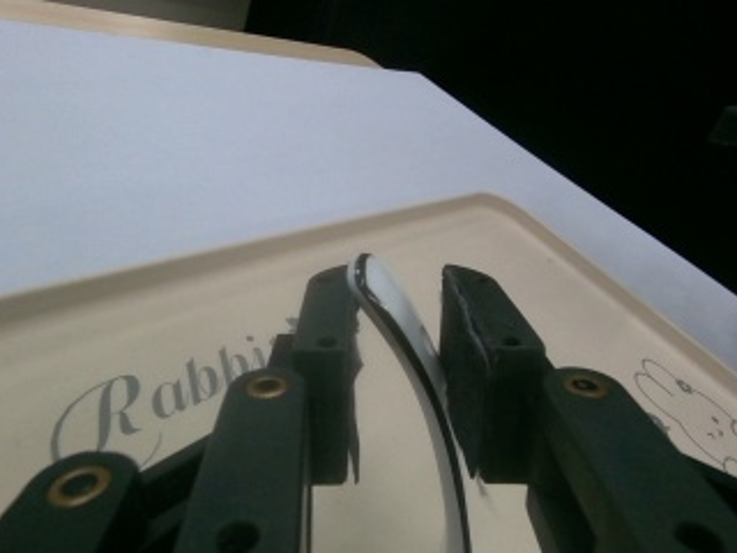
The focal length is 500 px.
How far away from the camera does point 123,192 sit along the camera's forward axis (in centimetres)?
22.7

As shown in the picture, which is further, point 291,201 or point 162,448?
point 291,201

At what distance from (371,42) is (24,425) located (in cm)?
143.1

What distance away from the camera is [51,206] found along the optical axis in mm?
202

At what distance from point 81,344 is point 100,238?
2.33 inches

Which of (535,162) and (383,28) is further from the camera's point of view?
(383,28)

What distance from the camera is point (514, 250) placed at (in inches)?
14.17

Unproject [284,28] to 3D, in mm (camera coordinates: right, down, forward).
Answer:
(-232, -682, 1365)

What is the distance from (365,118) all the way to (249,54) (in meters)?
0.117

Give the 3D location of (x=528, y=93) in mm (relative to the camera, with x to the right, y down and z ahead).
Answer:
(366, -421, 1158)

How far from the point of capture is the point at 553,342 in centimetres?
29.0

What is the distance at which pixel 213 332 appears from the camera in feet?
0.611

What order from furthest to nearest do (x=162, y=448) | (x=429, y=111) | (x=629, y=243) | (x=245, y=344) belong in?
(x=429, y=111)
(x=629, y=243)
(x=245, y=344)
(x=162, y=448)

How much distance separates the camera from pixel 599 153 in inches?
43.06

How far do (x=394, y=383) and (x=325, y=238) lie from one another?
0.088 metres

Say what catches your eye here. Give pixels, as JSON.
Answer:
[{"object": "spoon handle", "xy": [415, 346]}]

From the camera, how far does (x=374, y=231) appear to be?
29.1 centimetres

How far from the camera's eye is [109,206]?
0.217 metres
